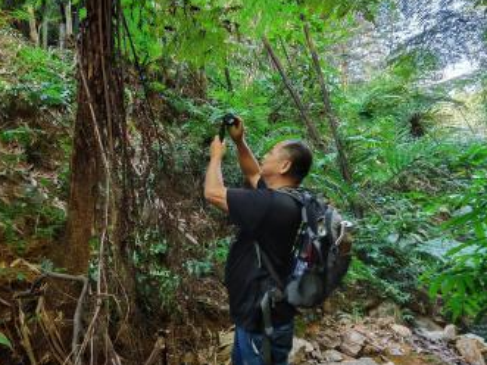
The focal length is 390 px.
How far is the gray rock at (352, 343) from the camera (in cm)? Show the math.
Endpoints: (352, 329), (352, 357)
True size ≈ 24.2 cm
Size in pixels = 357 − 329 = 28 px
Distance = focal length × true size ÷ size in pixels = 390 × 24.2 ÷ 28 = 337.1 cm
